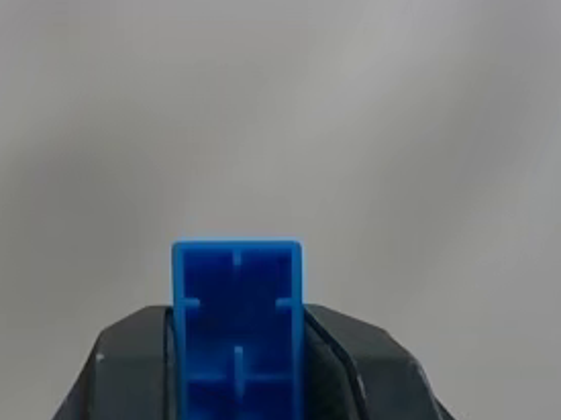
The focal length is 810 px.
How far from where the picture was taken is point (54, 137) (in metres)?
0.160

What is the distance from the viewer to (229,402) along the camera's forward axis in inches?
3.45

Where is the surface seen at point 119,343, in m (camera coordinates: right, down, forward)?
(-0.016, 0.014, 0.080)

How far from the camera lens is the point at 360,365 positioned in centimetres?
7.8

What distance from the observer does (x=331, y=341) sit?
0.085 m

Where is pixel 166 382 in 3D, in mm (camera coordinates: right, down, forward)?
(-11, 16, 74)

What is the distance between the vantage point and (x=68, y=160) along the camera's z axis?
15.7 cm

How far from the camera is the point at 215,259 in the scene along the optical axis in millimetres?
92

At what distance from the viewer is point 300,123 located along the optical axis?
0.537 ft

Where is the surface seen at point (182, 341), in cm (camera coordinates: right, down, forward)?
(-1.1, 1.5, 8.8)

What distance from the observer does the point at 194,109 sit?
16.5cm

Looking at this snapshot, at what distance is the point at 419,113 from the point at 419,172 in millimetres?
14

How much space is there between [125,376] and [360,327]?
0.028 metres

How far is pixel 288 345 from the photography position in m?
0.089

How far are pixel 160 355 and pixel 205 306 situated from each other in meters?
0.014
